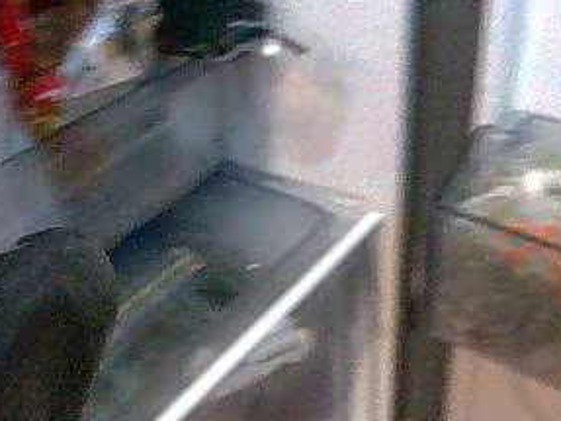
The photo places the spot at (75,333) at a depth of 3 inches.
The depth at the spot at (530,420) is 24 inches.
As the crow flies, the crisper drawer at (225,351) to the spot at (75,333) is 16 inches.
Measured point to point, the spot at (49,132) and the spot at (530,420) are 16 inches apart.
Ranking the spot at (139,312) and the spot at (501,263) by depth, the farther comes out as the spot at (139,312).
